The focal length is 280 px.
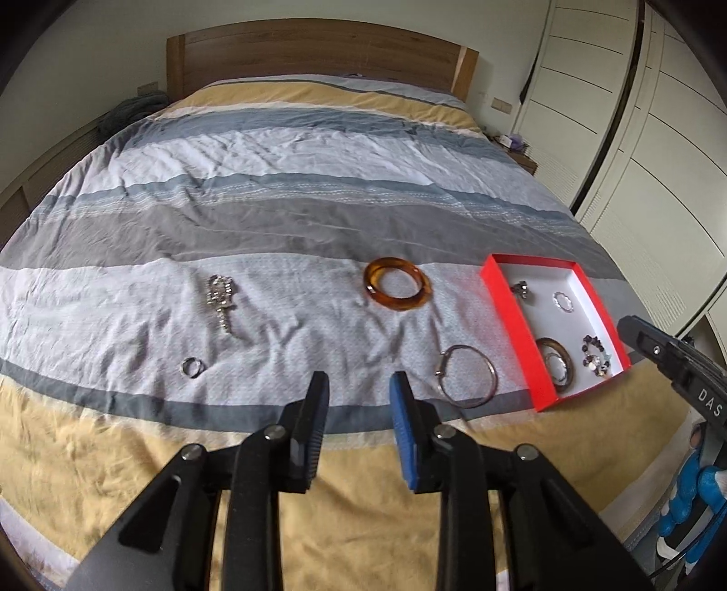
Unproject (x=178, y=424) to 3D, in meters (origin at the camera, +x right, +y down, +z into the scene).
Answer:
(-0.153, 0.100, 0.184)

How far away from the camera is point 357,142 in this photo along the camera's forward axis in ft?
2.164

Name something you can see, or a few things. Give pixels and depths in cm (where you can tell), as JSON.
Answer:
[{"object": "bed", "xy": [317, 159], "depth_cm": 54.5}, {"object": "amber bangle", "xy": [396, 290]}]

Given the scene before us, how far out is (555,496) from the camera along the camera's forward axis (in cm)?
4.6

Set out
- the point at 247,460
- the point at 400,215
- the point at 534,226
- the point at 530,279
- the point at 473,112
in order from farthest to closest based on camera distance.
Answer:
the point at 473,112
the point at 534,226
the point at 400,215
the point at 530,279
the point at 247,460

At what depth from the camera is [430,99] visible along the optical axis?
1.102 meters

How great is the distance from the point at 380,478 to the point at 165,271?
0.321 metres

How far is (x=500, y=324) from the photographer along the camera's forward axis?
0.310 metres

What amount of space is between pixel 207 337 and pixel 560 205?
37.33 inches

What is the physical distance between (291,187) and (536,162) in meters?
1.779

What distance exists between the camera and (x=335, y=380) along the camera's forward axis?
0.239 meters

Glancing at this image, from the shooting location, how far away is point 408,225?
411mm

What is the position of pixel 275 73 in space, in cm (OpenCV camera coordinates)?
(-46.4, -127.4, 107.8)

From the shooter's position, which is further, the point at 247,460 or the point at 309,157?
the point at 309,157

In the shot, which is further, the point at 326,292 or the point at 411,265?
the point at 411,265

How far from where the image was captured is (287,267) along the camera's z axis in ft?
1.012

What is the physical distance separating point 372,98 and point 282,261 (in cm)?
114.8

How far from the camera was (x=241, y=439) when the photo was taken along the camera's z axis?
192 millimetres
